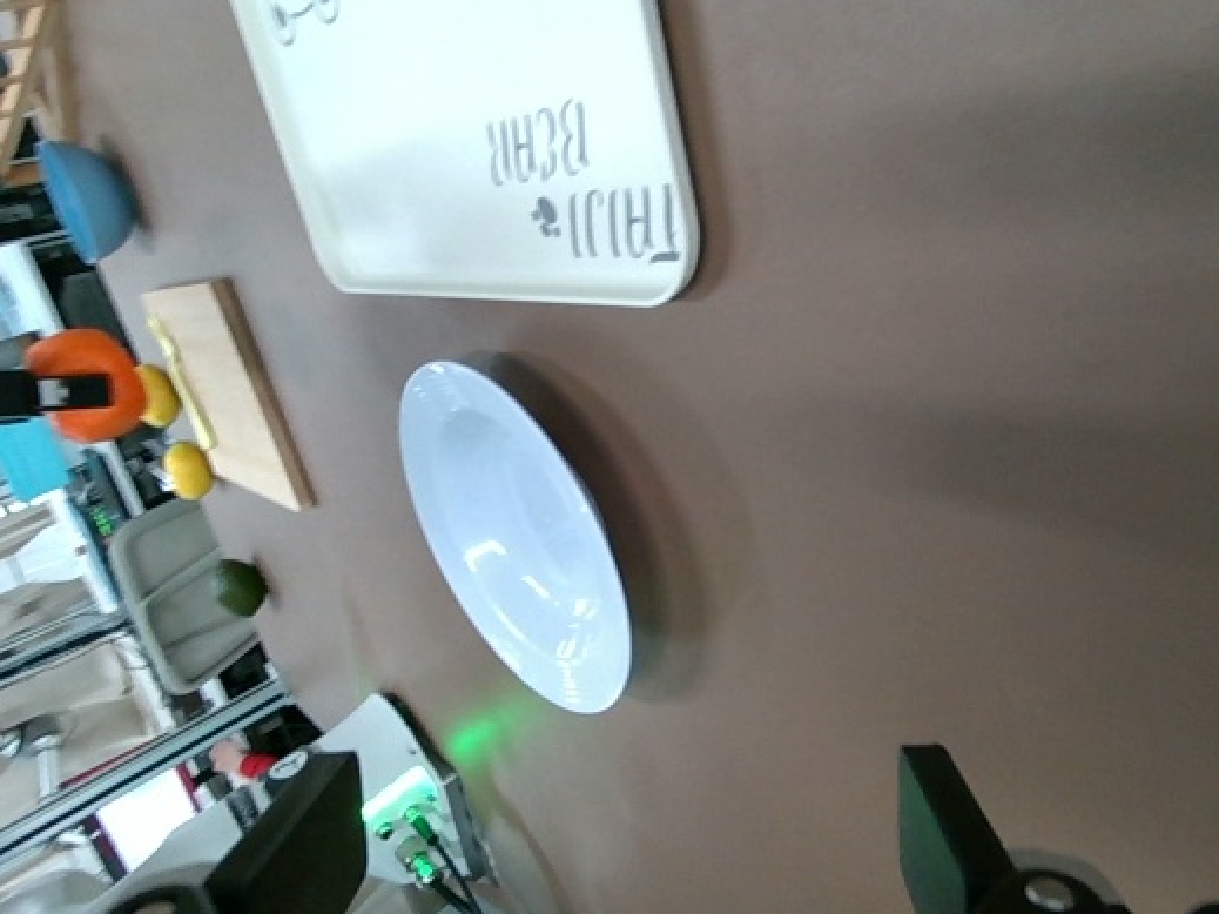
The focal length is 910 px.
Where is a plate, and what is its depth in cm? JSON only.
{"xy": [513, 529], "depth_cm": 57.0}
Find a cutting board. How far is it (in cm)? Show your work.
Position in the image: (257, 459)
Edges: (184, 287), (274, 502)
Size in the image = √((274 - 184)² + (502 - 287)²) = 233 px
Actual size ≈ 24.0 cm
Distance from the camera = focal length · actual size / size in the image = 910 · 24.0 / 233 = 93.7 cm
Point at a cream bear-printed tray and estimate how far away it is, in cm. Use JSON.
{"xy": [449, 27], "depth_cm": 42.1}
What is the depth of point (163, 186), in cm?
89.7
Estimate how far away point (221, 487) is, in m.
1.252
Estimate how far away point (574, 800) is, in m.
0.698
